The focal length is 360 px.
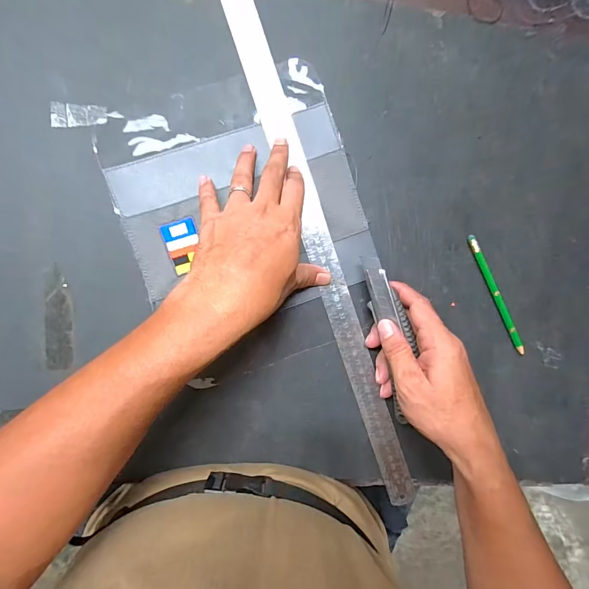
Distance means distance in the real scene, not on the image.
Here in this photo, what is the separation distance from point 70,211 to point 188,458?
256 mm

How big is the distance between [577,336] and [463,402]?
21.1 centimetres

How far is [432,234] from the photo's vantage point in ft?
1.198

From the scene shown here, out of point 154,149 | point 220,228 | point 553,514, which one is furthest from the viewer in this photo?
point 553,514

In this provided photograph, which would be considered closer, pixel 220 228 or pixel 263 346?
pixel 220 228

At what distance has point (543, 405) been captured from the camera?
369 millimetres

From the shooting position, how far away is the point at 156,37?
0.346 meters

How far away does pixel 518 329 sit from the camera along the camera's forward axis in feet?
1.226

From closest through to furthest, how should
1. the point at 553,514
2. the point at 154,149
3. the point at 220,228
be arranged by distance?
the point at 220,228
the point at 154,149
the point at 553,514

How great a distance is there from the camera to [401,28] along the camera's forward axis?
36.0cm

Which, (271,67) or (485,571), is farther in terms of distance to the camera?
(271,67)

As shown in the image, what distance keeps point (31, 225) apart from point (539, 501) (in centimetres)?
168.5

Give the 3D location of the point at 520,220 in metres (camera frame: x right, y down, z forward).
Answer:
(0.240, -0.078, 0.372)

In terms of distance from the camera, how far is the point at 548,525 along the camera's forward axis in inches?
49.46

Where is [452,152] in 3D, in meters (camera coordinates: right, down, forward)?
(0.164, -0.145, 0.366)

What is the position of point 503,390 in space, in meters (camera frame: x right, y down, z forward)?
(0.224, 0.103, 0.372)

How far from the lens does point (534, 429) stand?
0.368 meters

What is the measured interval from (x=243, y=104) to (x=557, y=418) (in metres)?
0.457

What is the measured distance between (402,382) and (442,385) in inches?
1.24

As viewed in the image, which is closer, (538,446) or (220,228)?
(220,228)

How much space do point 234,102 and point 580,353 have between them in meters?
0.446

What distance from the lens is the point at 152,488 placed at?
1.122ft

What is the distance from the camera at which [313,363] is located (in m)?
0.360
